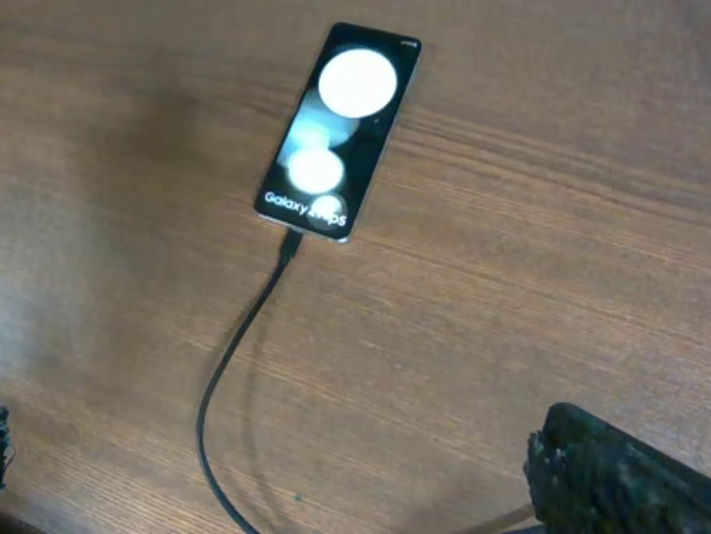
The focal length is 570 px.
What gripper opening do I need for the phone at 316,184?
72 millimetres, roughly.
